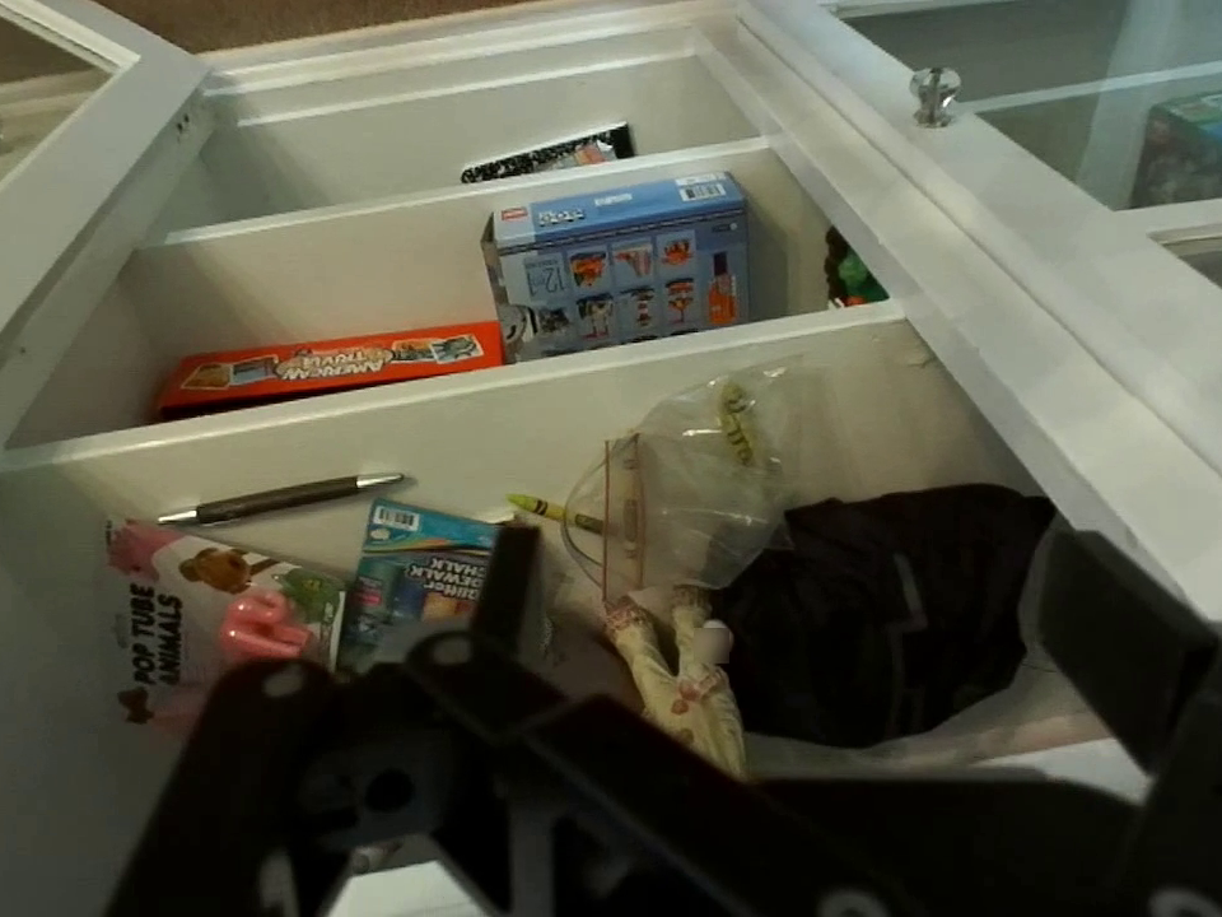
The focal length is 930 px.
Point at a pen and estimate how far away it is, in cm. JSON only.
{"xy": [284, 498], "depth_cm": 52.1}
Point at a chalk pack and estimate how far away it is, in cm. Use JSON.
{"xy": [415, 572], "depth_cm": 53.7}
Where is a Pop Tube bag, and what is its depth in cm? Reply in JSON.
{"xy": [227, 599], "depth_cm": 54.3}
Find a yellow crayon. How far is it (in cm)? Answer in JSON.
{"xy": [542, 508], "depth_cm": 55.3}
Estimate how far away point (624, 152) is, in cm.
101.4
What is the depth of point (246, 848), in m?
0.083
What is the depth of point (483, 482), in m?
0.540
